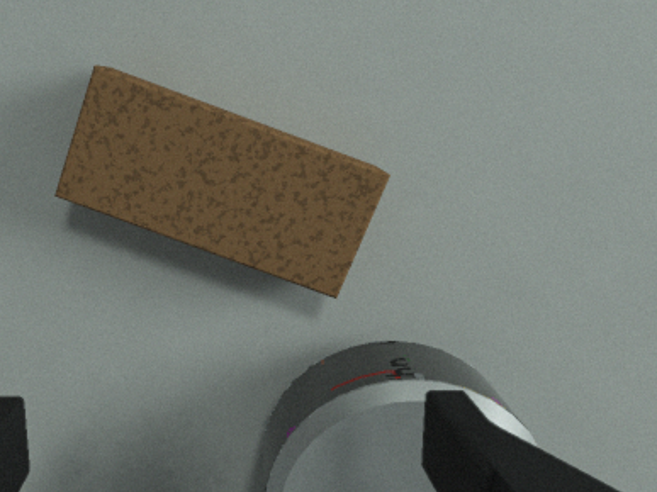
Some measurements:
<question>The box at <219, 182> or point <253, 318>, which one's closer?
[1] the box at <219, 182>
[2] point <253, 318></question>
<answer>1</answer>
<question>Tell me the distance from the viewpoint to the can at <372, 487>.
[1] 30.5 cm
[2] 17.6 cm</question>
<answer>2</answer>
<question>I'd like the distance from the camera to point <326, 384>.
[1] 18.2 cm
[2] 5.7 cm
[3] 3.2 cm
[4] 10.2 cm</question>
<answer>1</answer>
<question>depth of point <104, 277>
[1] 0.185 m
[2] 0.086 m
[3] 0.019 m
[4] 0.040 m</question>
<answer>1</answer>
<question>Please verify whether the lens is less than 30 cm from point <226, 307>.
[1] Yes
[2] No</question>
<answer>1</answer>
